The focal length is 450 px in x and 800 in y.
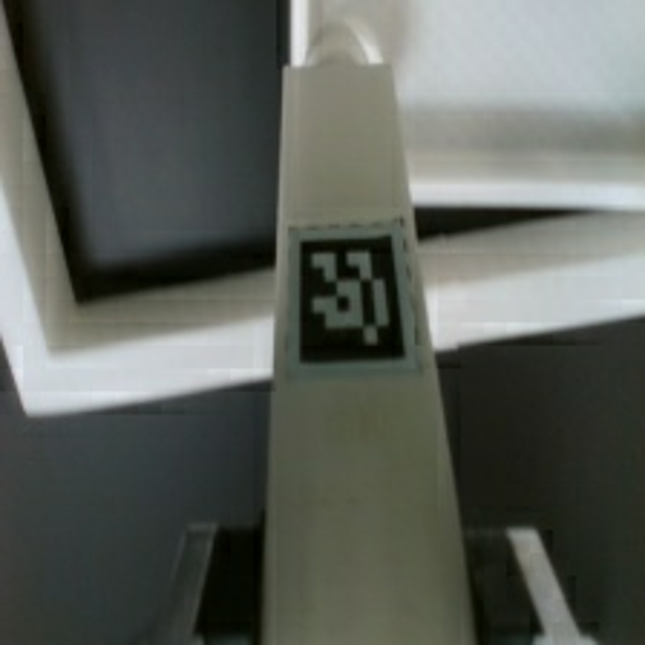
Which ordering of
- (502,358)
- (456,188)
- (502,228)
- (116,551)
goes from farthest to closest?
(116,551) → (502,358) → (502,228) → (456,188)

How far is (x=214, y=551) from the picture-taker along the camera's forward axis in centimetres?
8.3

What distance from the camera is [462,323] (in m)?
0.228

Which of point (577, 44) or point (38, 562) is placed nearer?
point (577, 44)

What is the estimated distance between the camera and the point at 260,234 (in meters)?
0.244

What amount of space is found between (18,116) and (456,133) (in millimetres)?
209

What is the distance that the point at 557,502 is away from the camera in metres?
0.309

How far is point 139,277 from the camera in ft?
0.821

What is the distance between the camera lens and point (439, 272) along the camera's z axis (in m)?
0.228

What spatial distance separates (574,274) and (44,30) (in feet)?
0.847

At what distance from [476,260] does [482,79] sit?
0.049 meters

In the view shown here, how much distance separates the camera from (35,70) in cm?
21.5

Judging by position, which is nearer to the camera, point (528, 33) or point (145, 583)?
point (528, 33)

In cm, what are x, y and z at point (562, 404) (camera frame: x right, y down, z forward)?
(14.6, 3.0, 28.4)

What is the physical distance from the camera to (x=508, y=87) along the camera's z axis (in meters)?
0.220

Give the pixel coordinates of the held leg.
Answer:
(355,303)

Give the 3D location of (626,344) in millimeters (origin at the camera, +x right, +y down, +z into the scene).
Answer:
(178, 9, 271)

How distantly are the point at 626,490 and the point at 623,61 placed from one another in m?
0.173
